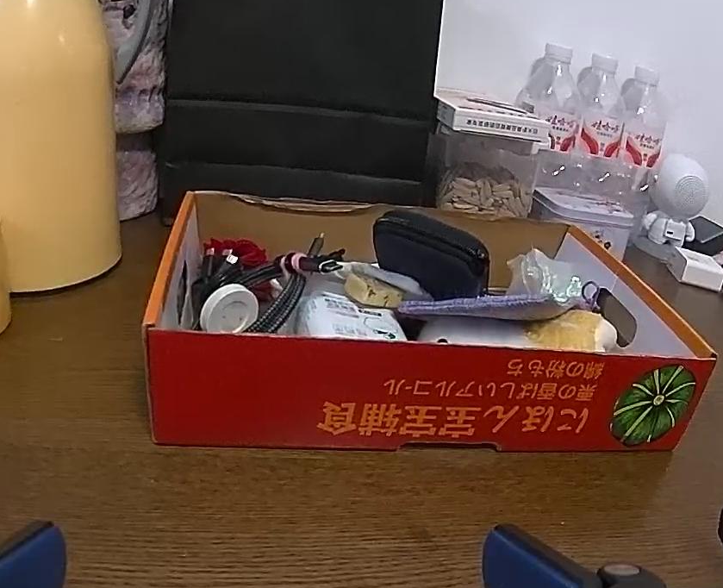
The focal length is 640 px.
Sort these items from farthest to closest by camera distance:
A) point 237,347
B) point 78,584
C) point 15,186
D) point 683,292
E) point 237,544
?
point 683,292
point 15,186
point 237,347
point 237,544
point 78,584

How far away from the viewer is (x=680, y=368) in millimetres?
349

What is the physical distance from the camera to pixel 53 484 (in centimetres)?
28.5

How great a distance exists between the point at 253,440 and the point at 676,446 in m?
0.283

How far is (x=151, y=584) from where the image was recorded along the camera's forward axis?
0.242m

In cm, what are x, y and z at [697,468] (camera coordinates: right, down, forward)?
(22.6, 10.6, 37.1)

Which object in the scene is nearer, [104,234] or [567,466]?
[567,466]

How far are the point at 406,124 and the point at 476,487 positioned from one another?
396 millimetres

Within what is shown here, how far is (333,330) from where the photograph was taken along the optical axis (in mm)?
365

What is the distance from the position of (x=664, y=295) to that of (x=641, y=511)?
1.273 feet

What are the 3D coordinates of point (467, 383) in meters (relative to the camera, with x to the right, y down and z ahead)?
(0.056, 0.045, 0.330)

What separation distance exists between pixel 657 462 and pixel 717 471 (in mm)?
50

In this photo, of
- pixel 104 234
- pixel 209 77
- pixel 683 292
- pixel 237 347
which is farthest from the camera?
pixel 683 292

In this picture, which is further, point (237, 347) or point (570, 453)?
point (570, 453)

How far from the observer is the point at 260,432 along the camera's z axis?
32.8 cm

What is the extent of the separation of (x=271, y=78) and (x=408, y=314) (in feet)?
1.044

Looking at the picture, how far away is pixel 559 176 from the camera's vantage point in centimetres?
72.1

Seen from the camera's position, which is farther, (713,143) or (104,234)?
(713,143)

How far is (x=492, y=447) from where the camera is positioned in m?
0.359

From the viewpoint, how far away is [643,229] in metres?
0.800

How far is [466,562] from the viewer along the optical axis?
279mm

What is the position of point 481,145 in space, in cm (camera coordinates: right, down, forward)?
(12.1, -14.9, 62.3)

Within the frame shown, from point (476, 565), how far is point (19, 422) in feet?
0.860
